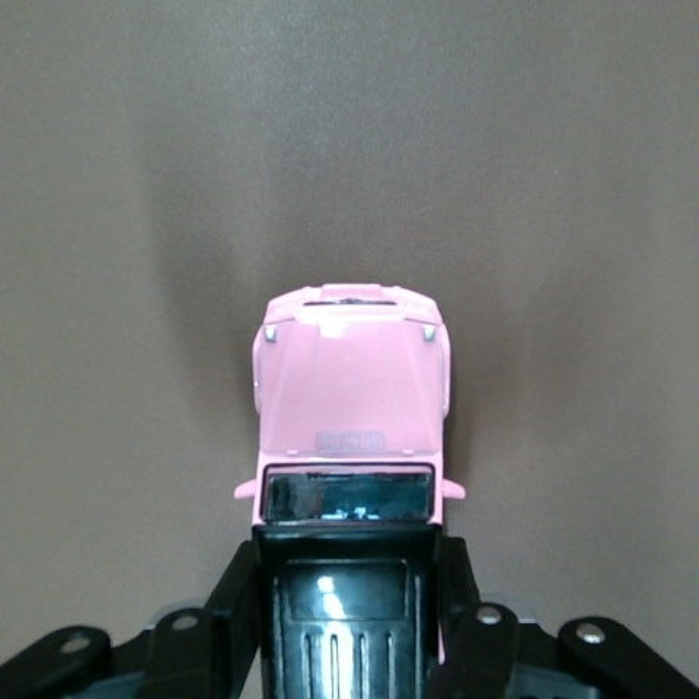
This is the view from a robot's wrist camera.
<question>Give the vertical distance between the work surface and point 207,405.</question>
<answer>0.0 in</answer>
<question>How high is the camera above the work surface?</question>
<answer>6.3 in</answer>
